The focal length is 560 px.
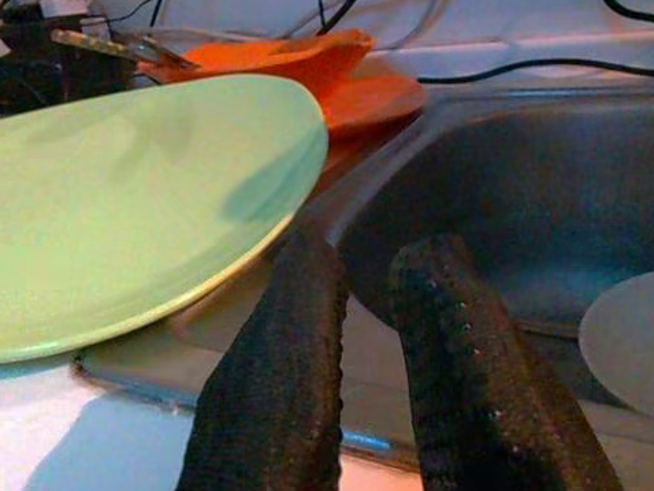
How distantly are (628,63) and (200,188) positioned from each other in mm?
412

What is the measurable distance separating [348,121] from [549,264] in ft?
0.76

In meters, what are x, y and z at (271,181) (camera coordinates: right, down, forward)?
(-0.024, -0.028, 0.242)

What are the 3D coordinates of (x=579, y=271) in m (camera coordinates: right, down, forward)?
(0.220, 0.022, 0.477)

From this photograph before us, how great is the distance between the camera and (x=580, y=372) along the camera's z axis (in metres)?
0.40

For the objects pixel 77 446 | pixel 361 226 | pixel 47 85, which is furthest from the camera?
pixel 47 85

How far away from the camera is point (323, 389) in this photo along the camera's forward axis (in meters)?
0.07

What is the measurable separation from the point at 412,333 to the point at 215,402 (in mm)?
32

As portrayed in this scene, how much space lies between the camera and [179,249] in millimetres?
216

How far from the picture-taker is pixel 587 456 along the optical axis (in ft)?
0.20

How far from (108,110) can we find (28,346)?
0.19m

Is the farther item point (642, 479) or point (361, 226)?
point (361, 226)

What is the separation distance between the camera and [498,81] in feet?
1.72

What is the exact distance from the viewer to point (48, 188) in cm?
28.0

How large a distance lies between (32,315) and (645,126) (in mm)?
437

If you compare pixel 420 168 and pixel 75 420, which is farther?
pixel 420 168

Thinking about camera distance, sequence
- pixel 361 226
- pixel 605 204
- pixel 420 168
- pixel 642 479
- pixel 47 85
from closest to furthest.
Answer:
pixel 642 479 → pixel 361 226 → pixel 420 168 → pixel 605 204 → pixel 47 85

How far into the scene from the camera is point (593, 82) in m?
0.47

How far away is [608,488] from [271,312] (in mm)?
45

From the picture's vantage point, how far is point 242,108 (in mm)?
290

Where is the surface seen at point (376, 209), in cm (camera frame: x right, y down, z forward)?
(2.8, -2.0, 31.3)

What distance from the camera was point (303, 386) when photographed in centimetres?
6.5
